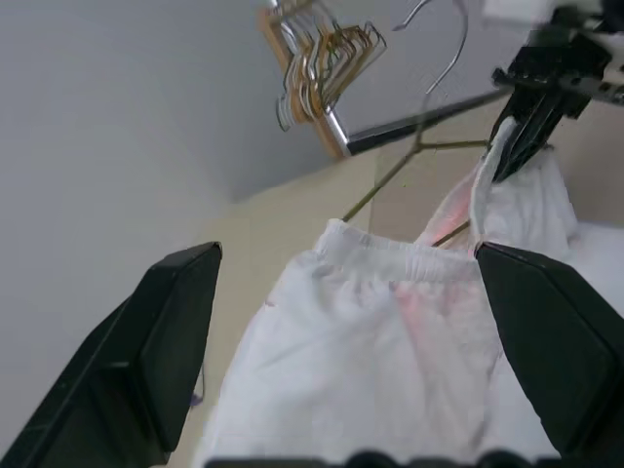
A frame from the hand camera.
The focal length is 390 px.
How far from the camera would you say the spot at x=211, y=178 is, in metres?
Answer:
~0.868 metres
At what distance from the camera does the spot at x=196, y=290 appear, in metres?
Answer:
~0.082 metres
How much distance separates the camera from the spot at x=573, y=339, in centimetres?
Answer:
~6.7 centimetres
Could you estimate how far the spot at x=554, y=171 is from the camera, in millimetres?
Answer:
~309 millimetres
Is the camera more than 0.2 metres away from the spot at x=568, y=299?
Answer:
No
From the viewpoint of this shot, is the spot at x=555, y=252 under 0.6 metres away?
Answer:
Yes
